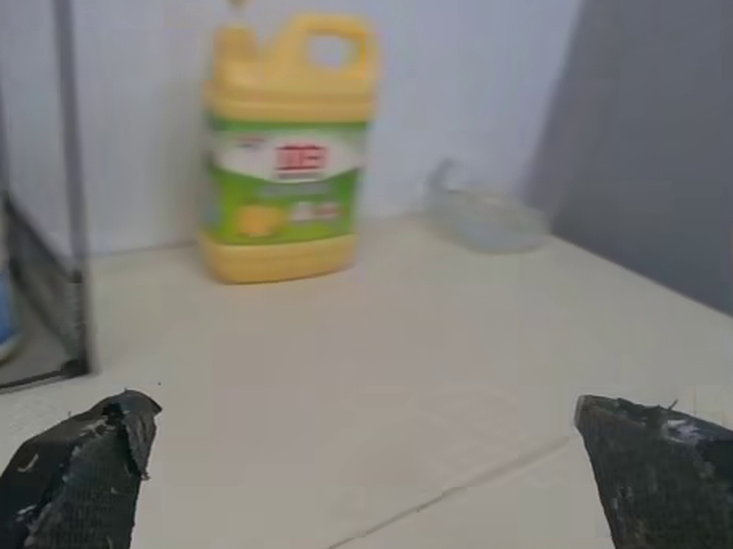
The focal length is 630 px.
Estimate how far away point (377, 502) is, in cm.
37.2
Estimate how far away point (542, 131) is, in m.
0.873
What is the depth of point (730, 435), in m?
0.074
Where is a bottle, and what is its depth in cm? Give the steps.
Pixel: (288, 113)
Opposite edges: (285, 279), (294, 18)
Apparent size = √((294 - 285)² + (279 - 18)²) = 261 px
True size ≈ 22.4 cm
Depth = focal length × true size / apparent size = 630 × 22.4 / 261 = 54.1 cm
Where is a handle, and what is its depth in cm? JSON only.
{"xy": [291, 50], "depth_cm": 51.1}
